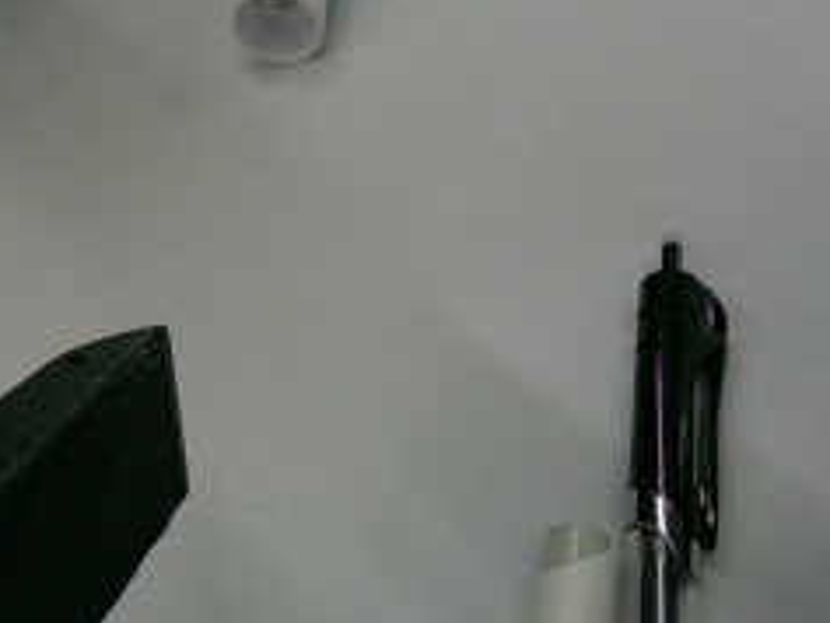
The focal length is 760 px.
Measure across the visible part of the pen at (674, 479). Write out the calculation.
Actual size ≈ 1.4 cm
Endpoints: (630, 476), (717, 483)
Size in pixels = √((717 − 630)² + (483 − 476)²) = 87 px
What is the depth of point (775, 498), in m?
0.126
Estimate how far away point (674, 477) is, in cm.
12.4
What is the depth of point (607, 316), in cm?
15.2
